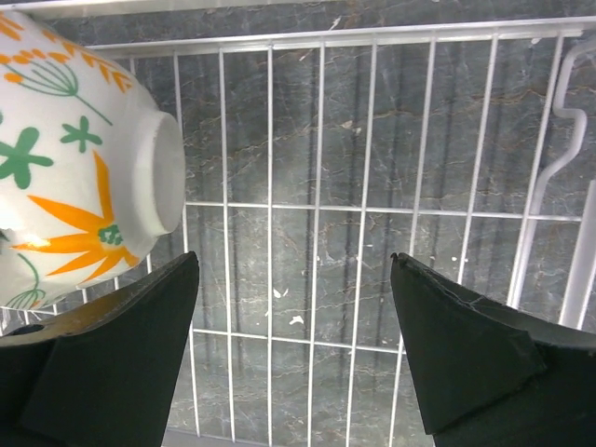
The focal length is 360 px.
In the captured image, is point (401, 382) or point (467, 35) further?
point (401, 382)

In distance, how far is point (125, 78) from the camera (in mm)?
146

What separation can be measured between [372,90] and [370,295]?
0.444ft

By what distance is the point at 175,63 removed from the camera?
0.237 m

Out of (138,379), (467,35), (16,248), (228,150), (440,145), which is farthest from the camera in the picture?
(228,150)

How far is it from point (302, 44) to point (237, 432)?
0.999 feet

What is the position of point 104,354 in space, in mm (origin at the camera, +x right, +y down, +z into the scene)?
(-42, 28, 77)

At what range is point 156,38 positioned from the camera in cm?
23.8

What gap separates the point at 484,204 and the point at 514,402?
0.593 feet

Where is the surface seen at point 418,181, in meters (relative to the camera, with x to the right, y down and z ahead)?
(0.074, -0.027, 0.223)

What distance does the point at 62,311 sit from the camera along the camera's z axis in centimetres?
31.3

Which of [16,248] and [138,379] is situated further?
[16,248]

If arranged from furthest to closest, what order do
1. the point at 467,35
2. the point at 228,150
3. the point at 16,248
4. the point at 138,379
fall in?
the point at 228,150 > the point at 467,35 > the point at 16,248 > the point at 138,379

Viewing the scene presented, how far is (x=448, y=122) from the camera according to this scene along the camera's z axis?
0.713 feet

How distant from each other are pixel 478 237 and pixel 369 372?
0.125m

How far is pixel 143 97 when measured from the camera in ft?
0.496

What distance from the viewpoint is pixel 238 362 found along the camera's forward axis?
0.952 feet

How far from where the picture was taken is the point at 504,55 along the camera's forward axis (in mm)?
203

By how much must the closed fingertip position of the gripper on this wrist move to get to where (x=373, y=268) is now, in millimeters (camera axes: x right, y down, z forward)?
(54, 13, 99)

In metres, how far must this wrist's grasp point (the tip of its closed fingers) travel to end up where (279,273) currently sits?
0.116

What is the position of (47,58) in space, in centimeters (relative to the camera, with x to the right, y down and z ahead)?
(-8.7, -5.7, 12.4)

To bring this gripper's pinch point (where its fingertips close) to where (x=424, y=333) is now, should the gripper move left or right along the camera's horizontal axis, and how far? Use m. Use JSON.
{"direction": "right", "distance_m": 0.041}

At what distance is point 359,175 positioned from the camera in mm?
235

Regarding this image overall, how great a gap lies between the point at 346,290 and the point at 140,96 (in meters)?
0.177

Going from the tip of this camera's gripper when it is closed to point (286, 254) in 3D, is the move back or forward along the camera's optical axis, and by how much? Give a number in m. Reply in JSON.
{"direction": "forward", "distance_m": 0.109}

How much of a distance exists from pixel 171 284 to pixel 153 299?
0.052 ft
